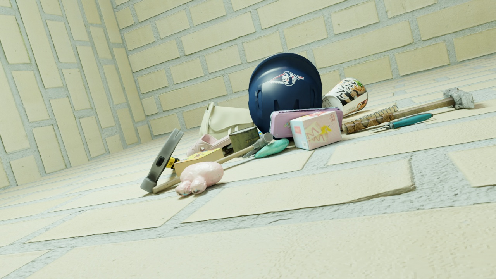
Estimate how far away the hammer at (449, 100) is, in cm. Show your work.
Edge pixels: (344, 123), (473, 97)
True size parallel to the image plane ≈ 34.4 cm
Size in the image = √((473 − 344)² + (123 − 97)²) = 132 px
Focal length ≈ 360 px
Depth = focal length × true size ÷ size in the image = 360 × 34.4 ÷ 132 = 93.8 cm
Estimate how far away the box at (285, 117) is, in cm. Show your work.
Edge pixels: (269, 125), (342, 120)
True size parallel to the image plane ≈ 20.3 cm
Size in the image = √((342 − 269)² + (125 − 120)²) = 73 px
Depth = focal length × true size ÷ size in the image = 360 × 20.3 ÷ 73 = 100.1 cm
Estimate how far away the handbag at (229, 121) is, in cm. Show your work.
Edge pixels: (200, 124), (253, 124)
True size parallel to the image plane ≈ 21.3 cm
Size in the image = 253 − 200 = 53 px
Depth = focal length × true size ÷ size in the image = 360 × 21.3 ÷ 53 = 144.7 cm
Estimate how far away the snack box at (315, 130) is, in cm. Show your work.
Edge pixels: (292, 137), (338, 123)
True size parallel to the image plane ≈ 12.4 cm
Size in the image = √((338 − 292)² + (137 − 123)²) = 48 px
Depth = focal length × true size ÷ size in the image = 360 × 12.4 ÷ 48 = 93.0 cm
